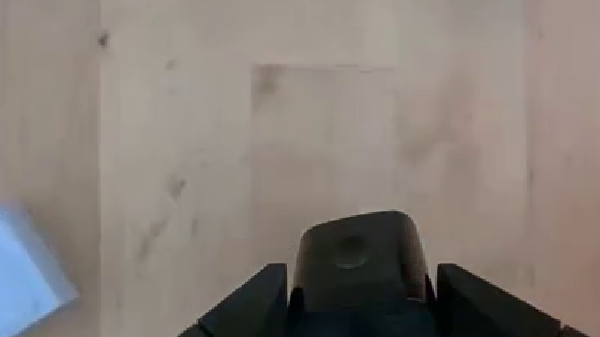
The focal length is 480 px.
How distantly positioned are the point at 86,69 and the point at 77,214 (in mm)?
44

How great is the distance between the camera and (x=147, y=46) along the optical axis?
15.3 cm

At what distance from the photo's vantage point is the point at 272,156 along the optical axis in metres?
0.154

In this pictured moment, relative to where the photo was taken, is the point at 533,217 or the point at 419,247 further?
the point at 533,217

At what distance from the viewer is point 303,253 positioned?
0.380 feet

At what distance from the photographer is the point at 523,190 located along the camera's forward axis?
0.163m

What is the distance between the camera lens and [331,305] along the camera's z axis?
0.095m

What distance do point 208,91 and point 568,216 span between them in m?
0.129

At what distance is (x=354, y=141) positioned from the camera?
15.7cm

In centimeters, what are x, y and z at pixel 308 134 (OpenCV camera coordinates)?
(0.3, -1.1, 15.6)

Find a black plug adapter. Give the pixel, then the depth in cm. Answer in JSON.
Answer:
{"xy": [360, 316], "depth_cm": 9.3}

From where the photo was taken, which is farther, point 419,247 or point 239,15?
point 239,15

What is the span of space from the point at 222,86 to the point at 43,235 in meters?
0.070

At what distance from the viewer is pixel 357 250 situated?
4.29 inches

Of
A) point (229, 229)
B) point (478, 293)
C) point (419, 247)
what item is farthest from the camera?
point (229, 229)

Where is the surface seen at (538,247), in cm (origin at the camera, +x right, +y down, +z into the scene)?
(8.3, 2.7, 16.2)

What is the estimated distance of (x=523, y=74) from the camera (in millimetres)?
165

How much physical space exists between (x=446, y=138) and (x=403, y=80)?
0.079 feet
